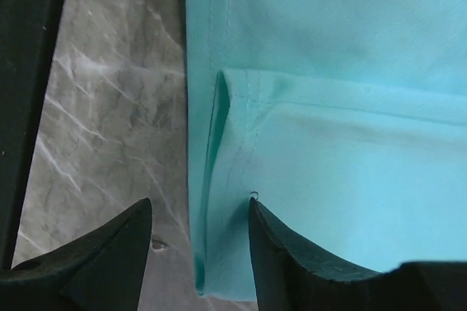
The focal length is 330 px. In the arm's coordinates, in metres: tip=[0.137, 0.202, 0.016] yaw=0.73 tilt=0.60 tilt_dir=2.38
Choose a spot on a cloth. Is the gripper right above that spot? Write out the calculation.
Cloth: pixel (329, 82)
Going straight down, the gripper lands at: (199, 204)
Offset right in the picture ≈ 0.055 m
Offset up in the picture ≈ 0.055 m
Picture right, in the arm's axes = (cos(yaw), sin(yaw)) = (cos(0.73), sin(0.73)) = (0.745, 0.667)
Picture up, in the arm's axes = (-sin(yaw), cos(yaw)) = (-0.667, 0.745)
Move = offset right · picture right + offset up · picture up = 0.055 · (0.745, 0.667) + 0.055 · (-0.667, 0.745) = (0.004, 0.078) m
Target = tip + move = (0.137, 0.202) + (0.004, 0.078) = (0.141, 0.280) m
Length of the move = √(0.004² + 0.078²) = 0.078 m
Lined up (within 0.02 m)? 0.078 ≥ 0.02, so no
